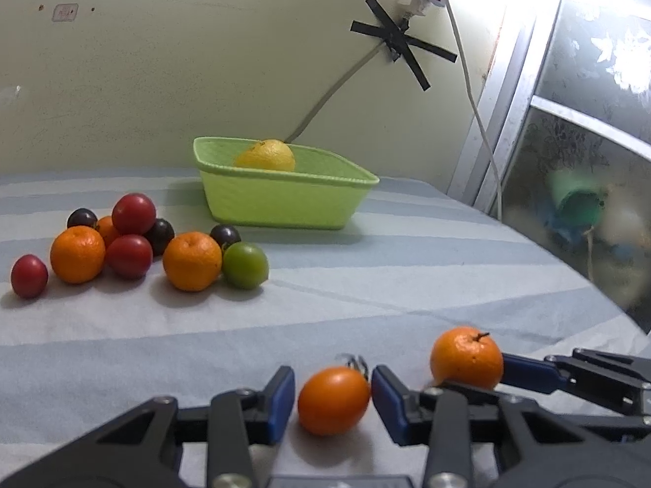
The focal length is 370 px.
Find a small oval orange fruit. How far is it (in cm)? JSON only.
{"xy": [334, 401], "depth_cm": 13.5}
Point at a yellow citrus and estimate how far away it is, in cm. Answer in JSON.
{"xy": [266, 155], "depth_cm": 33.0}
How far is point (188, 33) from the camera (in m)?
0.36
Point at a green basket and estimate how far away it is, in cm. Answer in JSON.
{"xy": [282, 198], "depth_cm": 29.8}
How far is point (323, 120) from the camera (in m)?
0.54
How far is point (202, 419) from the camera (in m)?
0.09
